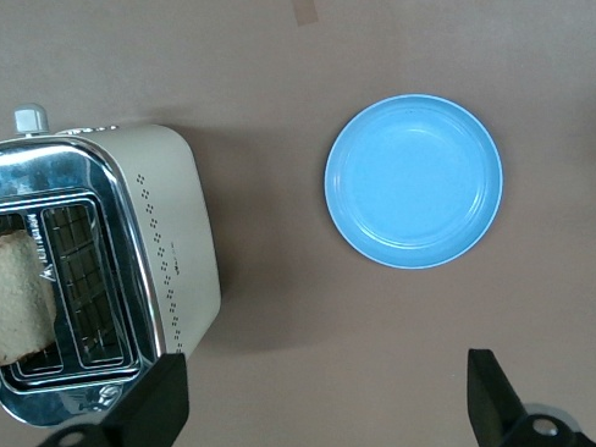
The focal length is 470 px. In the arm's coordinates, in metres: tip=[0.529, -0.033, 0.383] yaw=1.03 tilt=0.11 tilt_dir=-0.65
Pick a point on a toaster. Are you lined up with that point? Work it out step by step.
Toaster: pixel (108, 199)
Where the gripper would land: (355, 171)
Offset right in the image: about -0.191 m
Offset up in the image: about 0.010 m (measured in the arm's xy plane; from this camera angle, the point appears below the landing spot)
Image right, in the arm's axes = (cos(yaw), sin(yaw)) = (cos(1.03), sin(1.03)) = (0.515, 0.857)
Image up, in the arm's axes = (-sin(yaw), cos(yaw)) = (-0.857, 0.515)
Move = offset right * image right + offset up * image up = -0.191 * (0.515, 0.857) + 0.010 * (-0.857, 0.515) = (-0.107, -0.159) m
Target = tip + move = (0.529, -0.033) + (-0.107, -0.159) = (0.422, -0.192) m
Length of the move = sqrt((-0.107)^2 + (-0.159)^2) = 0.192 m
Lined up (within 0.02 m)? 0.192 >= 0.02, so no
